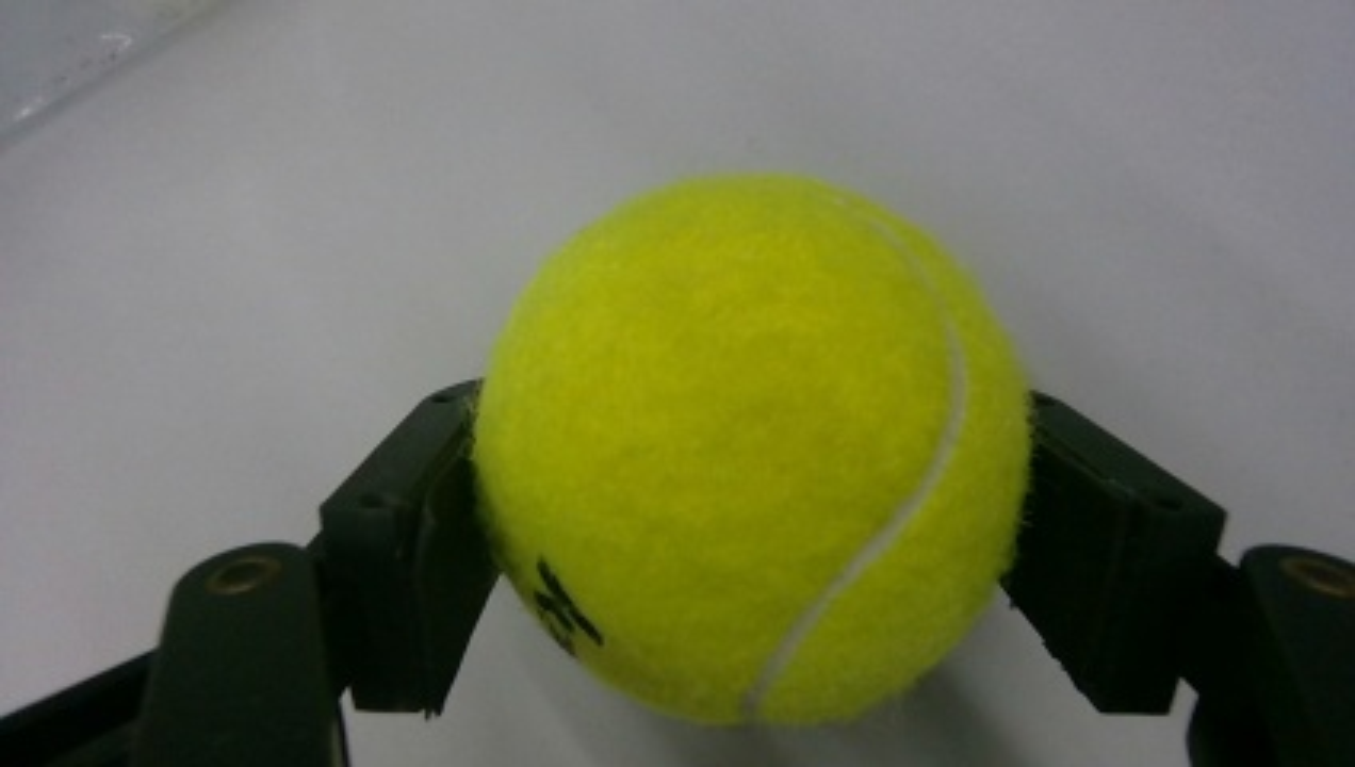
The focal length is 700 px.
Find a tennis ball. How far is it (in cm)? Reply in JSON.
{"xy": [749, 455], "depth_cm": 6.1}
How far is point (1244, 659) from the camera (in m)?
0.06
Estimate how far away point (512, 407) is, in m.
0.07
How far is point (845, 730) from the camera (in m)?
0.11
